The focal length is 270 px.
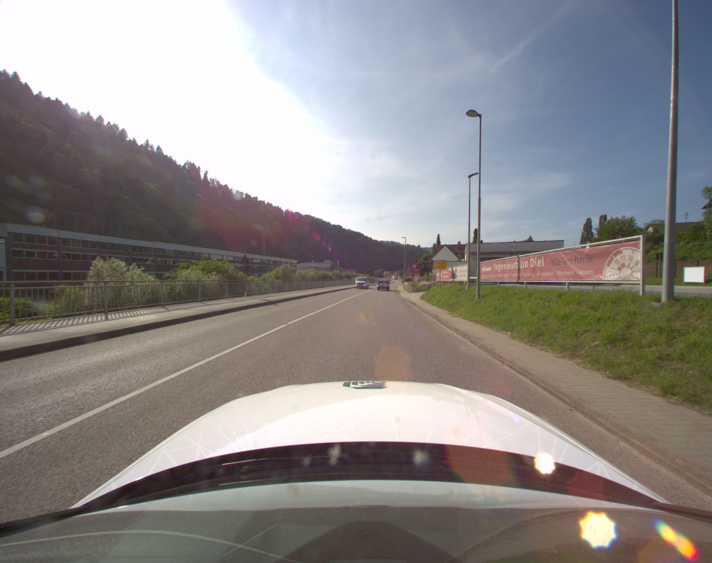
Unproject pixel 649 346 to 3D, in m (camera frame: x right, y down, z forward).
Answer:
(4.27, 0.97, 3.94)

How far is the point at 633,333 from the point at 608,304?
1404mm

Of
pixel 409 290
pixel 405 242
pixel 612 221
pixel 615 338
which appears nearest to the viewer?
pixel 615 338

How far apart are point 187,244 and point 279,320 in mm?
79626

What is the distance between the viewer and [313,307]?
14007 mm

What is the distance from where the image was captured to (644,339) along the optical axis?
4165 mm

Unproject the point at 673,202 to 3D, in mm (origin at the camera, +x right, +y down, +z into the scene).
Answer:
(5570, -1358, 4748)

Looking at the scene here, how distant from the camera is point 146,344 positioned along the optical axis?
595cm

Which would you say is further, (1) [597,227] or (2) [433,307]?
(1) [597,227]

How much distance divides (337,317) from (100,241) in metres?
68.4

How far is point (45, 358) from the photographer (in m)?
4.85

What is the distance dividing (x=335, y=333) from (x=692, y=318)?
6608 mm

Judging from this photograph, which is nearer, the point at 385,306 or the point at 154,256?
the point at 385,306

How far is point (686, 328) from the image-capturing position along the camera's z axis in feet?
12.6

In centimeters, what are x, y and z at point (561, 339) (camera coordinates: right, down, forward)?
(402, 118, 535)

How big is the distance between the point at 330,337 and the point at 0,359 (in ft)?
19.8

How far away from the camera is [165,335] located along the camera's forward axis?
6.94m

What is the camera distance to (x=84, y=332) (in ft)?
21.5

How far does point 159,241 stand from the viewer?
66004 millimetres

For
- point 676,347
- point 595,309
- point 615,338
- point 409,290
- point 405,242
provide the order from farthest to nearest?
point 405,242, point 409,290, point 595,309, point 615,338, point 676,347

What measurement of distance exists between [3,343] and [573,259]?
13364 millimetres

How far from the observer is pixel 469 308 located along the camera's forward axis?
10.9 metres

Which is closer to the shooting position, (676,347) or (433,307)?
(676,347)
